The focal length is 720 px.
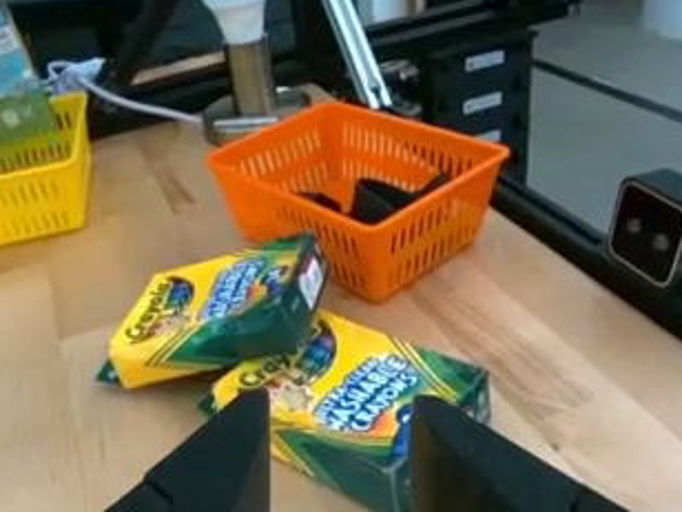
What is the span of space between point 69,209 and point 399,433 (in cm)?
32.0

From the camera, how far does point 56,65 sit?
760 mm

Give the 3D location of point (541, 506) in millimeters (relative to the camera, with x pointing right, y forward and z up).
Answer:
(19, 71, -25)

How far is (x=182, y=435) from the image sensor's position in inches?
12.60

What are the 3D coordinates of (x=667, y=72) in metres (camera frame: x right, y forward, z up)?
(1.143, 2.690, 0.645)

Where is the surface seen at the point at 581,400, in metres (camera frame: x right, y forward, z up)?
(0.104, 0.322, -0.063)

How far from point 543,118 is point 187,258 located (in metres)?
2.167

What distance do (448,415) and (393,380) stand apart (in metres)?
0.215

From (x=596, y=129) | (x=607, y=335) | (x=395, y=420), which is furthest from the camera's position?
(x=596, y=129)

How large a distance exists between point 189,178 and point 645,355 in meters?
0.355

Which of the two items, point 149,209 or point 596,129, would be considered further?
point 596,129

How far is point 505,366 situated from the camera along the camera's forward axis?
344 mm

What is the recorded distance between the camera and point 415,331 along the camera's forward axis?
37.3 cm

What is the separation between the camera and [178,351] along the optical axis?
0.322 metres

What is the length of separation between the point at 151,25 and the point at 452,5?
1.085 ft

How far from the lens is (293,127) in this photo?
487 mm

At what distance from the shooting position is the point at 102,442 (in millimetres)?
321

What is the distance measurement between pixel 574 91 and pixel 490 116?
1.959 m

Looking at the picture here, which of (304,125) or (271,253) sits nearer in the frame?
(271,253)

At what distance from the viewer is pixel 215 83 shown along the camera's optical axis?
692mm

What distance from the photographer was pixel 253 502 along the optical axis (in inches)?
3.09

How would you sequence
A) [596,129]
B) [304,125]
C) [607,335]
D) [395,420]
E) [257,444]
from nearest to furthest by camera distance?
1. [257,444]
2. [395,420]
3. [607,335]
4. [304,125]
5. [596,129]

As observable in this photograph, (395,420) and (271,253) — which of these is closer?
(395,420)
